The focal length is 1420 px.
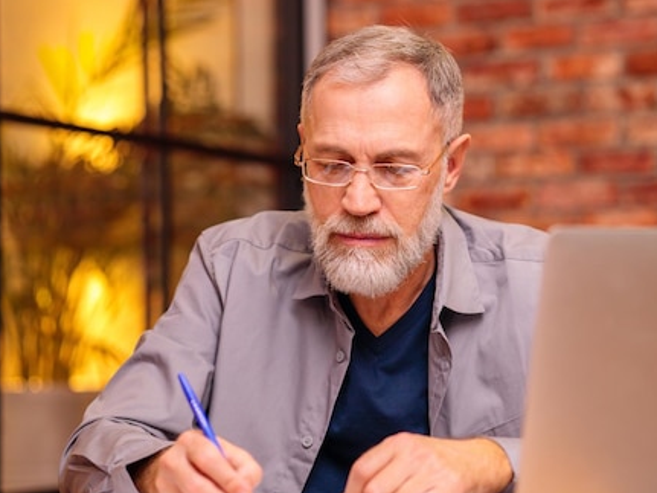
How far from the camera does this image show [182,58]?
13.3ft

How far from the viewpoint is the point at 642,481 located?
1288mm

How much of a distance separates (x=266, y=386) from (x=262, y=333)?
0.08m

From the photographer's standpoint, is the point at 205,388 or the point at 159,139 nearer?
the point at 205,388

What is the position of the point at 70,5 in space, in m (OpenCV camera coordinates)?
(-0.65, -0.61, 3.64)

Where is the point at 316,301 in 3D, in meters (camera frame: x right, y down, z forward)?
(-0.02, 0.08, 2.12)

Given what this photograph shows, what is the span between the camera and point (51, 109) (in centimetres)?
357

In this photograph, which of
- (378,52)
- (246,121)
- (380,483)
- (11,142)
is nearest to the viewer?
(380,483)

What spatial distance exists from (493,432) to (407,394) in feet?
0.46

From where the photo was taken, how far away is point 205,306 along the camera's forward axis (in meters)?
2.10

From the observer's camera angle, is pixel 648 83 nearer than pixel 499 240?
No

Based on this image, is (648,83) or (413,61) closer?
(413,61)

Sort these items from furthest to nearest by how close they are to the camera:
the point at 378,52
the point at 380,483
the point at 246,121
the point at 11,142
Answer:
1. the point at 246,121
2. the point at 11,142
3. the point at 378,52
4. the point at 380,483

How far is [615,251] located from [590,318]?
0.20 ft

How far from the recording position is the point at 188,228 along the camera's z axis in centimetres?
404

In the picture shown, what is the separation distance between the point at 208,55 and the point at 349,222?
2290 millimetres

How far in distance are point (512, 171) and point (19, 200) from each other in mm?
1390

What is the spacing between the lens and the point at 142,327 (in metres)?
3.87

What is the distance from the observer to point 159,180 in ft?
13.0

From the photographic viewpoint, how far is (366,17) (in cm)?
432

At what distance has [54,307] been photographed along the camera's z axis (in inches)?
141

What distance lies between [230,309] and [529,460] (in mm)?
932

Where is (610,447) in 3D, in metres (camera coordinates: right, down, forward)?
(0.25, 0.18, 1.25)
